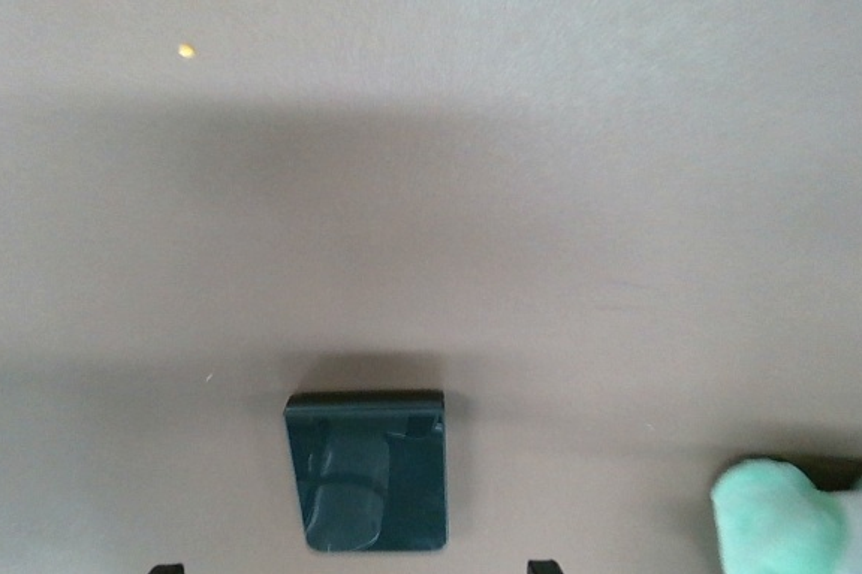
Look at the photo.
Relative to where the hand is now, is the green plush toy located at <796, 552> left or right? right
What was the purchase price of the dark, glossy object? The photo does not reveal its price.
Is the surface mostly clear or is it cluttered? It is mostly clear.
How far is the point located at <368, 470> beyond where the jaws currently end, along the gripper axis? 98 mm
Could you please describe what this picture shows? The picture shows a plain greyish surface with a dark, glossy, roughly rectangular object, a fuzzy mint-green object partly visible in the lower right corner, and a tiny yellow bit near the upper left.
